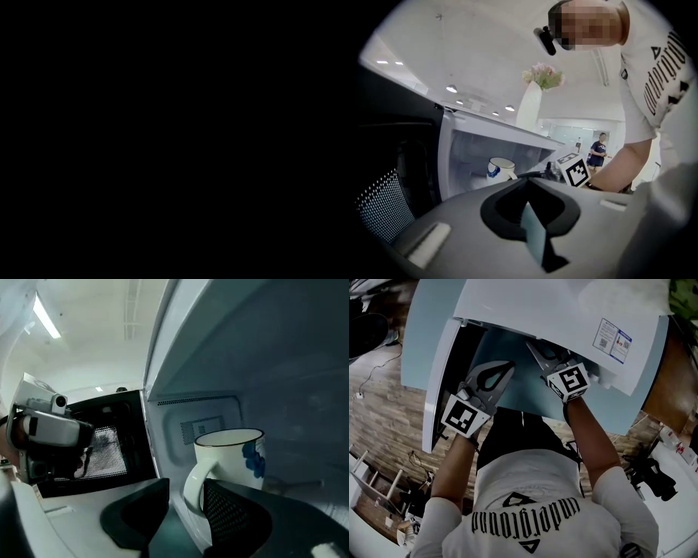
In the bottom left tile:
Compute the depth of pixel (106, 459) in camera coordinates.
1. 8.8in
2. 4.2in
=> 1. 8.8in
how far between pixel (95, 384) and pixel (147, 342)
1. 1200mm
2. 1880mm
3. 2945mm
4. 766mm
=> 2. 1880mm
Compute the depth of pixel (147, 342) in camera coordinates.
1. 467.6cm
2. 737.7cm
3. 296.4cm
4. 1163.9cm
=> 3. 296.4cm
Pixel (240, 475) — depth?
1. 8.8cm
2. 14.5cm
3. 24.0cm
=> 1. 8.8cm
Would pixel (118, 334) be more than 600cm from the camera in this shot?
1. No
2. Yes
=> 1. No
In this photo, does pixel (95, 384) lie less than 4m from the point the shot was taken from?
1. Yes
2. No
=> 1. Yes
